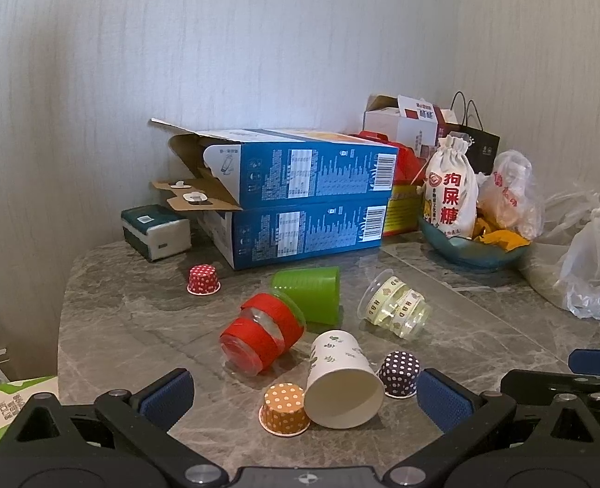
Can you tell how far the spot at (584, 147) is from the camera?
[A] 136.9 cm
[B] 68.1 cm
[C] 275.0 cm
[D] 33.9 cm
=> [B]
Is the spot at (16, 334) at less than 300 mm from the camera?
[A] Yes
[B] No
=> [B]
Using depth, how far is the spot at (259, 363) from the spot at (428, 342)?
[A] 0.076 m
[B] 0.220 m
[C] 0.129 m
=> [B]
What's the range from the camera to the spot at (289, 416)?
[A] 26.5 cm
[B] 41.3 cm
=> [A]
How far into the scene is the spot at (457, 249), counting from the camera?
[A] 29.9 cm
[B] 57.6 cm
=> [B]
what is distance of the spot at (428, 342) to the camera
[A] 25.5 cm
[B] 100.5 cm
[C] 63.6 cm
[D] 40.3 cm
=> [D]
